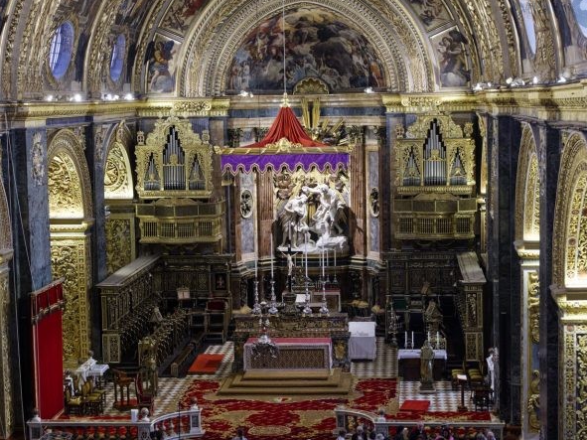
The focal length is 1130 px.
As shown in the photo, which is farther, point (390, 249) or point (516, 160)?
point (390, 249)

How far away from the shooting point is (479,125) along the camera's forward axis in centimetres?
2957

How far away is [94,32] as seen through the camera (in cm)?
2594

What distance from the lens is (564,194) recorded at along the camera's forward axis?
16499 mm

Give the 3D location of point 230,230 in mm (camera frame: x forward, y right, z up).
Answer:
(32482, -1792, -313)

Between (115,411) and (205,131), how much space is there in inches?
376

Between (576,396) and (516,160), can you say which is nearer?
(576,396)

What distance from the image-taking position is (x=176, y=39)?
30.5m

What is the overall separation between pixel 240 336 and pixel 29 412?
6.17 m

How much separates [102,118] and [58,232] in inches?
131

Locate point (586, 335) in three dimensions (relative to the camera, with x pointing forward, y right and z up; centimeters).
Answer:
(1664, 433, -170)

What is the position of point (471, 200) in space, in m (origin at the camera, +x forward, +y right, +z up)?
(29.80, 4.69, 0.52)

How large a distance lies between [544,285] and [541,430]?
247 centimetres

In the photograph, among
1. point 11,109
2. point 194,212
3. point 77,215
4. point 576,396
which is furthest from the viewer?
point 194,212

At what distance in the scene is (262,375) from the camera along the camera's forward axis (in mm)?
26103

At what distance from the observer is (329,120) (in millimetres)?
32107

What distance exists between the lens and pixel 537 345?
839 inches

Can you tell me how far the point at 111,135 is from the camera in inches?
1135

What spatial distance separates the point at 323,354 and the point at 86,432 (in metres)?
6.70

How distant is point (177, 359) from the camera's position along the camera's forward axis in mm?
28524

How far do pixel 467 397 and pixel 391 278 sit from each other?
21.5 feet

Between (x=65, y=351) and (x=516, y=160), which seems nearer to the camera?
(x=516, y=160)

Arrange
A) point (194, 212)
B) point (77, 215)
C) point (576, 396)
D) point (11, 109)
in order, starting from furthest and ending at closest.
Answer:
point (194, 212) > point (77, 215) > point (11, 109) > point (576, 396)
